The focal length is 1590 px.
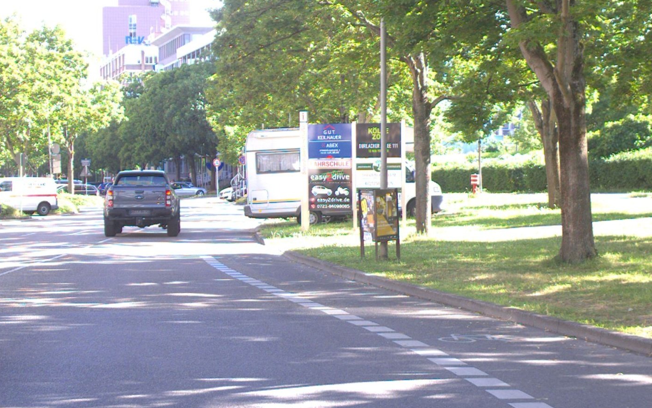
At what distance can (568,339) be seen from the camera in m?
15.5

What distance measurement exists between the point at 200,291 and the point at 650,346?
9.00 m

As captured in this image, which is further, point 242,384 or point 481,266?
point 481,266

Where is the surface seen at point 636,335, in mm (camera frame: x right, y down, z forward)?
(2905, 1219, 14933)

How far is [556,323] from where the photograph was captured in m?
16.3

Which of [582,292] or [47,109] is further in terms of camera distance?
[47,109]

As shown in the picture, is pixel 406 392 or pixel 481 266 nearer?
pixel 406 392

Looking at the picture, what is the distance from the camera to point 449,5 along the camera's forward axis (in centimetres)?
2523

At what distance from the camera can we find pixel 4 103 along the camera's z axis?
71932mm

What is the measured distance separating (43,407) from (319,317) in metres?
7.34

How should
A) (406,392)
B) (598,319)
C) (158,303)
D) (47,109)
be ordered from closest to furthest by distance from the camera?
(406,392), (598,319), (158,303), (47,109)

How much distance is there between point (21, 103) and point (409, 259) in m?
46.7

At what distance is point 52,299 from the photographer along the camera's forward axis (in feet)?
66.9

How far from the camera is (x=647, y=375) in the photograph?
12.7m

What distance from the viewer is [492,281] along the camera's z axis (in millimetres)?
22287

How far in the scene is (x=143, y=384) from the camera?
1182cm

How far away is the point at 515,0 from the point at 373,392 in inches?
596

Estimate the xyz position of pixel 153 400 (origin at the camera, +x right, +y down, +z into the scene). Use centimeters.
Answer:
(-118, 134, 1090)

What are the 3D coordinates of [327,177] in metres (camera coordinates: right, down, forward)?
(0.05, -0.70, 41.71)

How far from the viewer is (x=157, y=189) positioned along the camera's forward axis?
139 ft

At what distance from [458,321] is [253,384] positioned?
230 inches

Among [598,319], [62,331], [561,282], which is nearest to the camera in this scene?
[62,331]

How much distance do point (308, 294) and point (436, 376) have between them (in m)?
9.29
